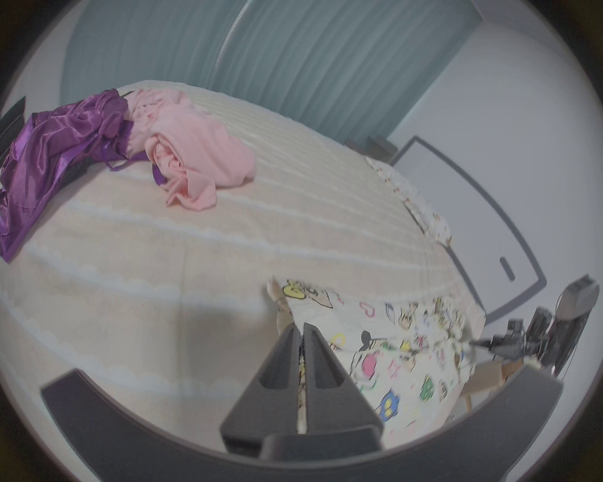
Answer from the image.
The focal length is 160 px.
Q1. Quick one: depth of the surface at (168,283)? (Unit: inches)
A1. About 4.8 inches.

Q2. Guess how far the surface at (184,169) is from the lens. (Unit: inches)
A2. About 6.2 inches.

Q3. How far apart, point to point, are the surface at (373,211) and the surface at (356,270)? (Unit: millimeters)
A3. About 293 millimeters.

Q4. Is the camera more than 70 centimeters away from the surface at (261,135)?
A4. No.

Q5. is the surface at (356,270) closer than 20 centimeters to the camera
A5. No.

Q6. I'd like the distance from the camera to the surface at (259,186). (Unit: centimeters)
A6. About 27.5 centimeters.

